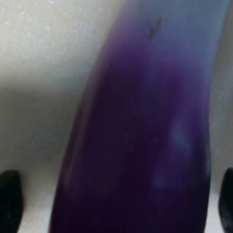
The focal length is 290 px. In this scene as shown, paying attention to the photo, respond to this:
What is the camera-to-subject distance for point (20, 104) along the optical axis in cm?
12.0

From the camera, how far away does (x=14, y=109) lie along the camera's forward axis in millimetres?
121

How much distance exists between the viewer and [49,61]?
0.119m

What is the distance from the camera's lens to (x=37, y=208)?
0.419 feet

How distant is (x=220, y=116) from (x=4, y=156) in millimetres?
95

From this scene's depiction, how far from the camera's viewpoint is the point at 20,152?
0.123m

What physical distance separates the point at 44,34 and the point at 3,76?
2.4cm

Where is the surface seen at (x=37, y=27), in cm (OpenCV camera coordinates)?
(-3.1, -3.5, 11.7)

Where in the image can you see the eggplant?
[147, 145]

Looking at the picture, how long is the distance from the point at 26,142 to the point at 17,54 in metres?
0.036

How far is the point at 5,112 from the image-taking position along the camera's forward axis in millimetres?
120

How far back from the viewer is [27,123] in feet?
0.400

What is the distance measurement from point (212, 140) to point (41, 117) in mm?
76

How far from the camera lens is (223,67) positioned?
129 millimetres

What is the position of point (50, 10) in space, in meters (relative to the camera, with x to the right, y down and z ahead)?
(-0.026, -0.042, 0.117)
